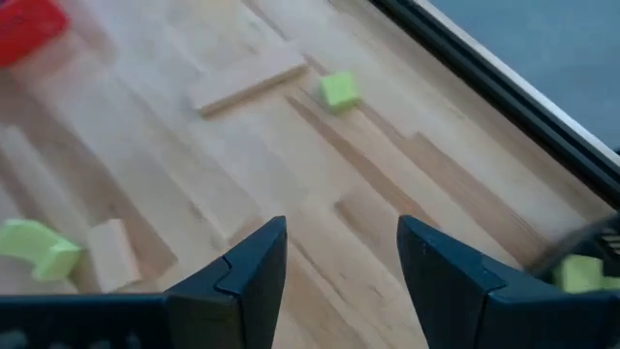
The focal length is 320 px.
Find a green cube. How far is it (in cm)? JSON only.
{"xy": [338, 90], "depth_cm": 30.2}
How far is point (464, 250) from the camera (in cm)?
7.7
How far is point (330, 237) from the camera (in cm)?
28.8
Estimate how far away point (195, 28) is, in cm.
33.7
